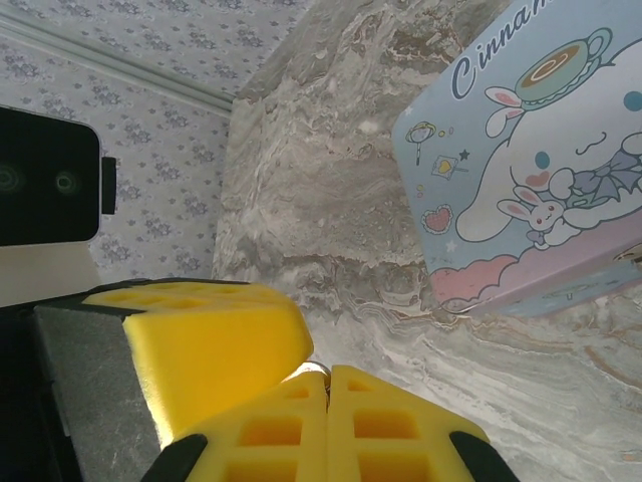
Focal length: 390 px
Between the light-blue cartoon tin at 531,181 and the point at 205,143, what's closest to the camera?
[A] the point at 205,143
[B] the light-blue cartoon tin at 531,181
B
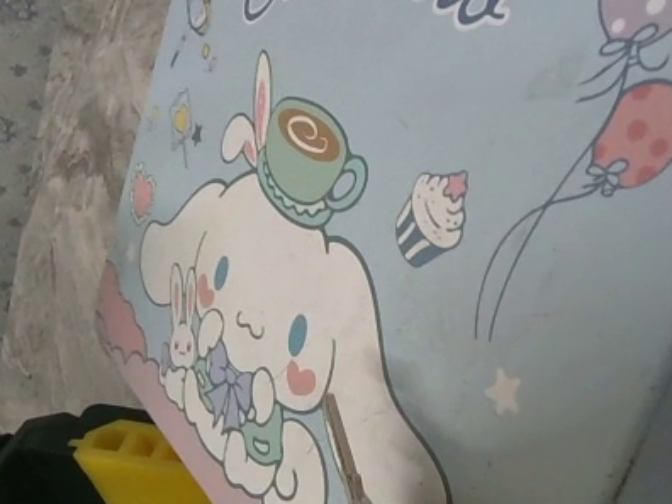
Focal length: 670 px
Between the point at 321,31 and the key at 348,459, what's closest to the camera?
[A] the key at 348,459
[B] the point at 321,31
A
